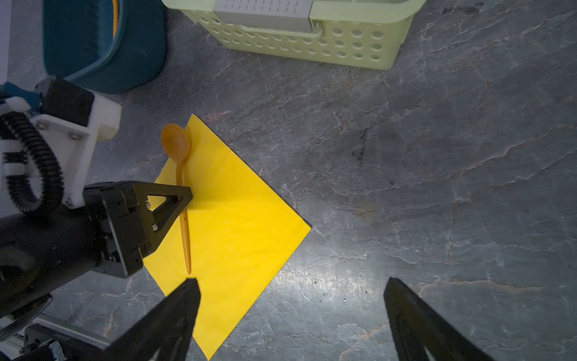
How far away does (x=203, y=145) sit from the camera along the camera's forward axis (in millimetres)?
255

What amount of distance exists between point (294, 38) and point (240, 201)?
163 millimetres

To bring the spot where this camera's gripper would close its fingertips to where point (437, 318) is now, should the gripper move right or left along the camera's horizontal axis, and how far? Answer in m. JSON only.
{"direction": "right", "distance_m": 0.048}

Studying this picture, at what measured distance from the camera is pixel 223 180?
243mm

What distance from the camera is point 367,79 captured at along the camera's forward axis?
19.6 cm

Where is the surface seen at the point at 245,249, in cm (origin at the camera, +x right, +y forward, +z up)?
(-5.3, 23.0, -8.1)

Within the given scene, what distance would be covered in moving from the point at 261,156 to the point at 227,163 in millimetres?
45

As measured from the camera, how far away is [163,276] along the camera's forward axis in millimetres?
269

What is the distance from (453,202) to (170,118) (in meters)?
0.335

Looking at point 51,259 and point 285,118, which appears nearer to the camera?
point 51,259

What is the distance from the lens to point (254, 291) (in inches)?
8.83

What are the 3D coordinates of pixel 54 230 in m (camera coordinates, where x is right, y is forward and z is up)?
(-0.163, 0.138, -0.037)

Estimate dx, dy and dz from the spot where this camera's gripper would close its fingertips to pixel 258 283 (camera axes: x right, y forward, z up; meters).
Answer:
(-0.035, 0.129, -0.063)

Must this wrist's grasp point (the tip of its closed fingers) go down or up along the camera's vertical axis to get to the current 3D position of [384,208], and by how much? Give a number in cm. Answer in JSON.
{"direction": "up", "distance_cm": 2.1}

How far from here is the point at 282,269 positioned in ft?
0.707

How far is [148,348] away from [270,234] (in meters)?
0.155

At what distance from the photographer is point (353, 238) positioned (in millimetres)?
194

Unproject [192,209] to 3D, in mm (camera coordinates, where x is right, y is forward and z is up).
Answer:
(-126, 257, -42)

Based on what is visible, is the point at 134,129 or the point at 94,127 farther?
the point at 134,129

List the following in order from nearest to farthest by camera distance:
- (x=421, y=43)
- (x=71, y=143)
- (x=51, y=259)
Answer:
(x=51, y=259) → (x=71, y=143) → (x=421, y=43)

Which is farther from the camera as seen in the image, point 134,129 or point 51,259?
point 134,129

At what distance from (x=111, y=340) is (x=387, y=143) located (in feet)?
1.487

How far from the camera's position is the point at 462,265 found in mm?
165

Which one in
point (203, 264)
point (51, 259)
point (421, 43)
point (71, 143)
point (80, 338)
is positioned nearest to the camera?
point (51, 259)

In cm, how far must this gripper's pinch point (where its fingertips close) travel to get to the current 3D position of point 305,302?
13.4

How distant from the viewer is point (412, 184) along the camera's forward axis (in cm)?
18.0

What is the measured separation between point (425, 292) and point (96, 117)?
30.8cm
